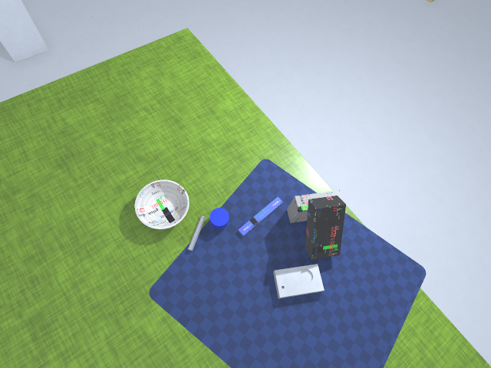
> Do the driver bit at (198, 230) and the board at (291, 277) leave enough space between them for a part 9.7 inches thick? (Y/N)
N
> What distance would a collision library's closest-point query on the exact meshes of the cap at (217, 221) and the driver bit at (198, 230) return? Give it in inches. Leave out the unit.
0.4
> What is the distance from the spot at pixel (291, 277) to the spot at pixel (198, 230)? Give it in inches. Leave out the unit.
7.9
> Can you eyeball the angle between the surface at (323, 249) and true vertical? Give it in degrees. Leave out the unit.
39
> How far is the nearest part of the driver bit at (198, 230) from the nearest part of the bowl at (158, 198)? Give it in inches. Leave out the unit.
1.2
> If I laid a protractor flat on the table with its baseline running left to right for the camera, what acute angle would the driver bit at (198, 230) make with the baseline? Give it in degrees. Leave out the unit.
73
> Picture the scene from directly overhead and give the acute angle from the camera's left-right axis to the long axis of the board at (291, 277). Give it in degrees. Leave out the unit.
9
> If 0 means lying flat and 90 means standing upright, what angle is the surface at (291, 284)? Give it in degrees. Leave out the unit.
0
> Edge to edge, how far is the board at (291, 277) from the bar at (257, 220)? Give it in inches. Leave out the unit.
3.6
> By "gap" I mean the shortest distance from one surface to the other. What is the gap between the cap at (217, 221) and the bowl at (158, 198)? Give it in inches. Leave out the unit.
1.7
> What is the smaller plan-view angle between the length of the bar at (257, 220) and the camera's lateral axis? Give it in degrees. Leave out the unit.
42
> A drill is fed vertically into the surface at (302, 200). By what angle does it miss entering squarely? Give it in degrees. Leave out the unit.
0
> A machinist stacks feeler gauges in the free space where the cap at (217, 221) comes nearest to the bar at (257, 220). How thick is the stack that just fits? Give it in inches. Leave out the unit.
1.0
